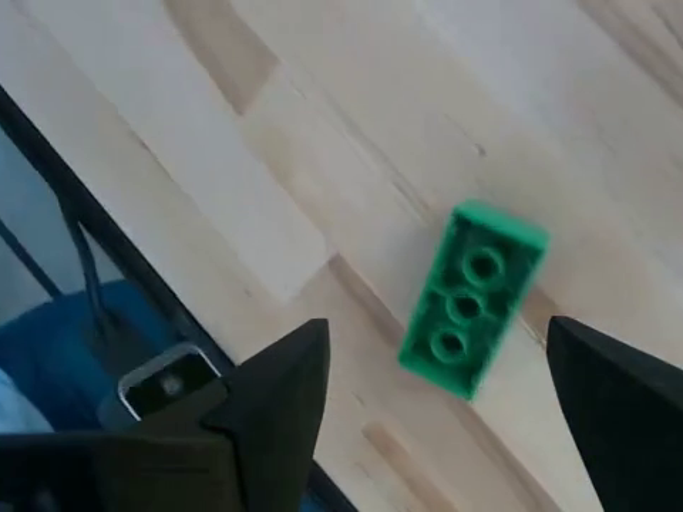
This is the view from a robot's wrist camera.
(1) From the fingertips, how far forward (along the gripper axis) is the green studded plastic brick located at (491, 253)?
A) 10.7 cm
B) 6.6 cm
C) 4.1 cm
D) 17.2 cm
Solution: C
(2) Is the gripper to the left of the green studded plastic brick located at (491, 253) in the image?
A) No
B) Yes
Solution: B
